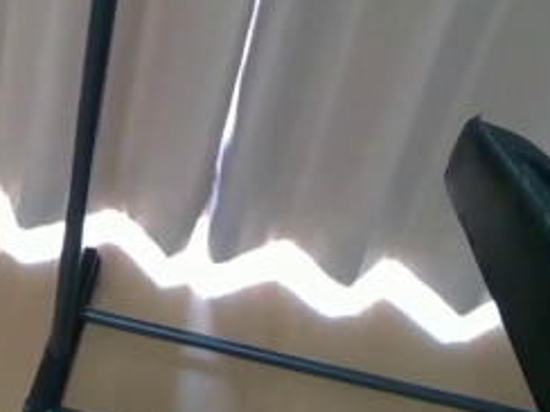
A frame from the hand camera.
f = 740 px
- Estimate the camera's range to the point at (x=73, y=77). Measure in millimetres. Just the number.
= 927
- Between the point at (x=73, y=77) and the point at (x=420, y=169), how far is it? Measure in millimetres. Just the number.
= 463
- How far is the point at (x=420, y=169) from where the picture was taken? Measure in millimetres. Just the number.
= 1005
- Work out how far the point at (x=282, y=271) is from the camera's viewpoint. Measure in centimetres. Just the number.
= 113.3
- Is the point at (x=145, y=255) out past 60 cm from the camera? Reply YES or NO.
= YES
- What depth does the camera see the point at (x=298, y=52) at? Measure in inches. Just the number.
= 35.9
